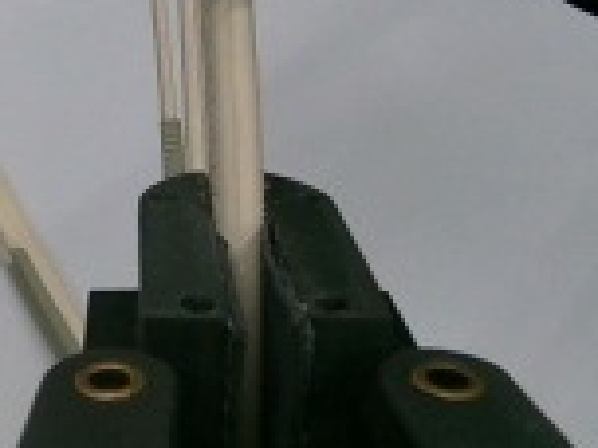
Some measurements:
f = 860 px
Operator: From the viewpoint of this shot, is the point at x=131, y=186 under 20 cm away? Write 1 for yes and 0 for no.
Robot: 0
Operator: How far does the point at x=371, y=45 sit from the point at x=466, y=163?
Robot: 9.6 cm
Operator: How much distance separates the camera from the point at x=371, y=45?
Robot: 49.4 cm
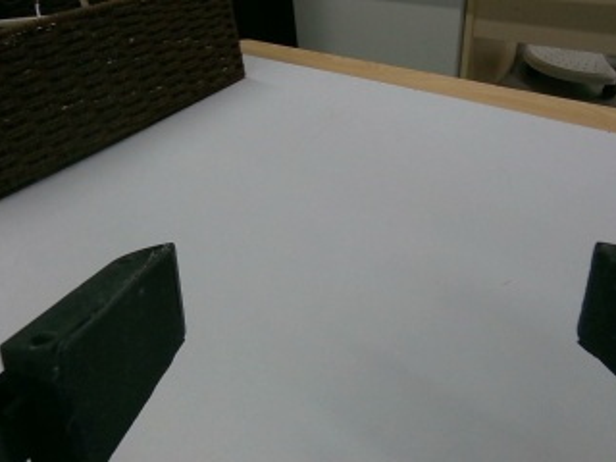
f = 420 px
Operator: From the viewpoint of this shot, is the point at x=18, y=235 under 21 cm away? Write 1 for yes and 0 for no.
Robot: 0
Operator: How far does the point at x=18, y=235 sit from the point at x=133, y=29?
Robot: 22.3 cm
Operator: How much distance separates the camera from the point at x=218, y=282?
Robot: 28.6 cm
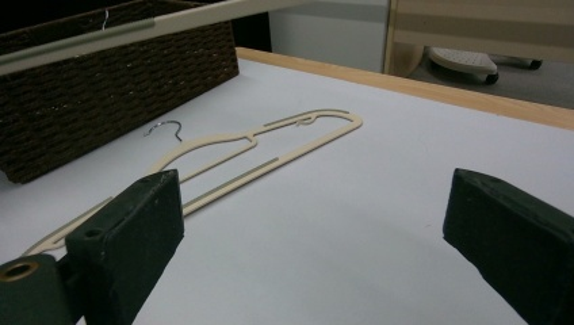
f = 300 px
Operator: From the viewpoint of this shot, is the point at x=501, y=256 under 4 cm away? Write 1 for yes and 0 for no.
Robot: 0
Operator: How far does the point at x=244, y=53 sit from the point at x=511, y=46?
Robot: 112.7 cm
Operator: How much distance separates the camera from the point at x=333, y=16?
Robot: 148.0 cm
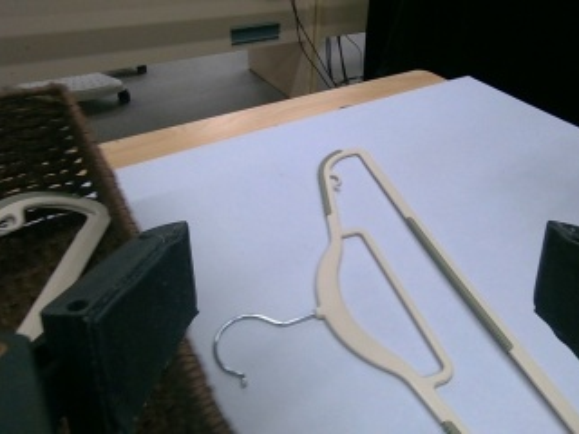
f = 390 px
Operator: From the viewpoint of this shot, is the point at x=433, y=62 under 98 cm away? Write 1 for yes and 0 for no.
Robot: 0
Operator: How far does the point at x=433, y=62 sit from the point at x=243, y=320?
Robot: 144.9 cm
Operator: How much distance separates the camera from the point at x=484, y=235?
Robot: 36.3 cm
